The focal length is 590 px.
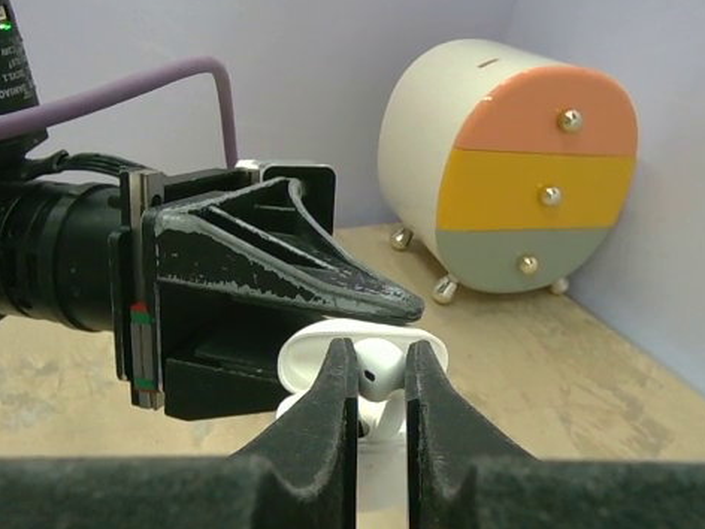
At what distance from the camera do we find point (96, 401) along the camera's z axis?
453 mm

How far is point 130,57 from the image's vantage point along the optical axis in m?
0.611

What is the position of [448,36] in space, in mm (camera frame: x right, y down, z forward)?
(122, -288, 746)

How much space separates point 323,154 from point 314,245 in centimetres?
55.3

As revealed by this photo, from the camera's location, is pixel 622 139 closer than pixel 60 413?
No

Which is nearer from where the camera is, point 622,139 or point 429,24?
point 622,139

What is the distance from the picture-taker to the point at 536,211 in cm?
58.4

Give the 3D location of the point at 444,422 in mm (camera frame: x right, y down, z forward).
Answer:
(14, 25, 90)

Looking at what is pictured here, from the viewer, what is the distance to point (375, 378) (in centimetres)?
14.7

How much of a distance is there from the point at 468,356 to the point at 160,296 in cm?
41.8

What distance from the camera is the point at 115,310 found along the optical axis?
0.617 ft

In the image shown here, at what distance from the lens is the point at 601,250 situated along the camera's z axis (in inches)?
26.39

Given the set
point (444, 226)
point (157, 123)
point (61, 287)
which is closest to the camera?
point (61, 287)

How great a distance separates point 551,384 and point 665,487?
0.536 metres

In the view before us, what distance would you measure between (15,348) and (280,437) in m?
0.493

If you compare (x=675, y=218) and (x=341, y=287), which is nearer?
(x=341, y=287)

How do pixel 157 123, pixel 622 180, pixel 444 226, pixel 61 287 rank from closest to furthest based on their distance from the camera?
pixel 61 287
pixel 444 226
pixel 622 180
pixel 157 123

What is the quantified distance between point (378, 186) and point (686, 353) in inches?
16.96

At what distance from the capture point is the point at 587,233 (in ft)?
2.044

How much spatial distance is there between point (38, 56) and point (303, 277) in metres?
0.536

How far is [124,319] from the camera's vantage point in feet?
0.619

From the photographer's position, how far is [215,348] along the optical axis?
184 mm

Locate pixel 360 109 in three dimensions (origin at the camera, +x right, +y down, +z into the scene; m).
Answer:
(0.011, -0.193, 0.743)
